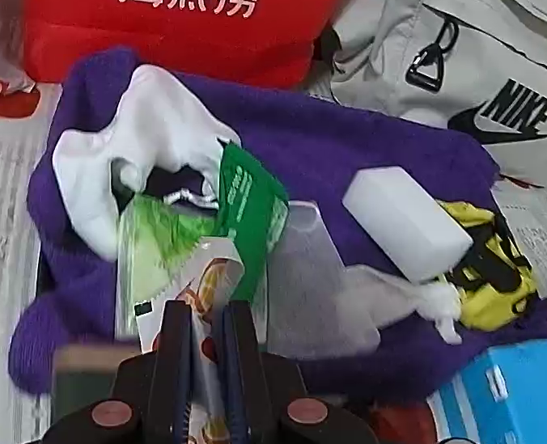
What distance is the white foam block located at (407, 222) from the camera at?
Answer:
31.5 centimetres.
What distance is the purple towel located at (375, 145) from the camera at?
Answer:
40.0 centimetres.
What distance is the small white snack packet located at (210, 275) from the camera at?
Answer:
14.4 centimetres.
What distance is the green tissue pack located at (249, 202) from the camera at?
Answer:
28.2 centimetres.
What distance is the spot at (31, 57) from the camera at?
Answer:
32.0 centimetres.
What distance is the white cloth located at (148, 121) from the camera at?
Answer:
26.8 centimetres.
